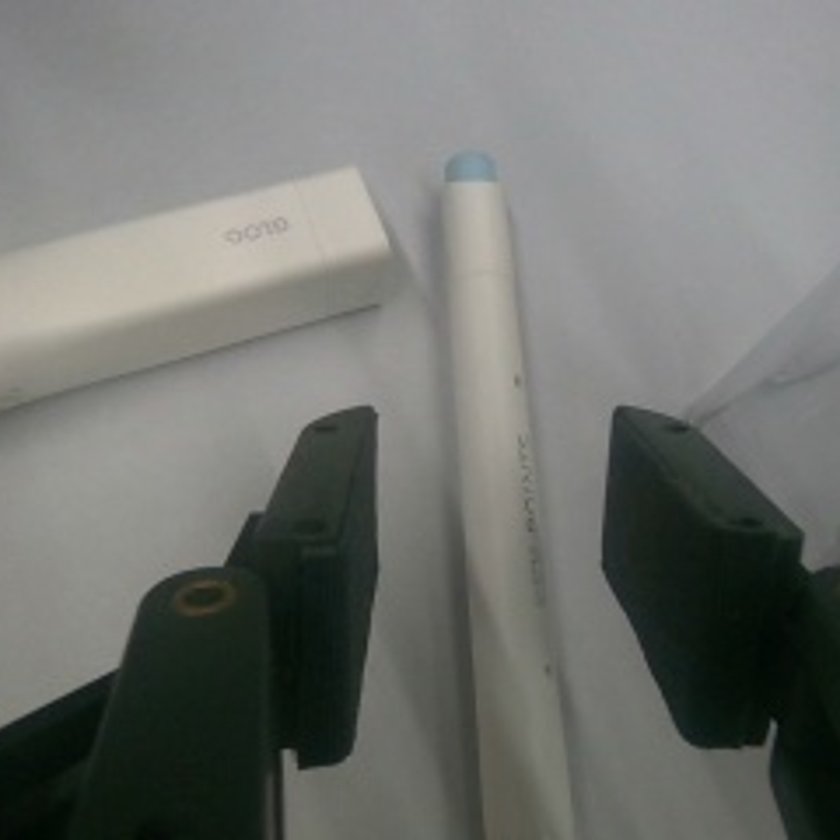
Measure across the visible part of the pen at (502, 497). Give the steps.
Actual size ~ 1.3 cm
Edges: (458, 502), (538, 494)
Apparent size = sqrt((538 - 458)**2 + (502 - 494)**2) = 80 px
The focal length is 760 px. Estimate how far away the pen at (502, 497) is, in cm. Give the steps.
Distance from the camera = focal length * actual size / apparent size = 760 * 1.3 / 80 = 12.3 cm
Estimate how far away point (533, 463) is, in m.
0.130
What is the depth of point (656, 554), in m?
0.082
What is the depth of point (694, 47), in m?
0.178
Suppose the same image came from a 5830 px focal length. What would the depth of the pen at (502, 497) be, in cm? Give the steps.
Distance from the camera = focal length * actual size / apparent size = 5830 * 1.3 / 80 = 94.7 cm
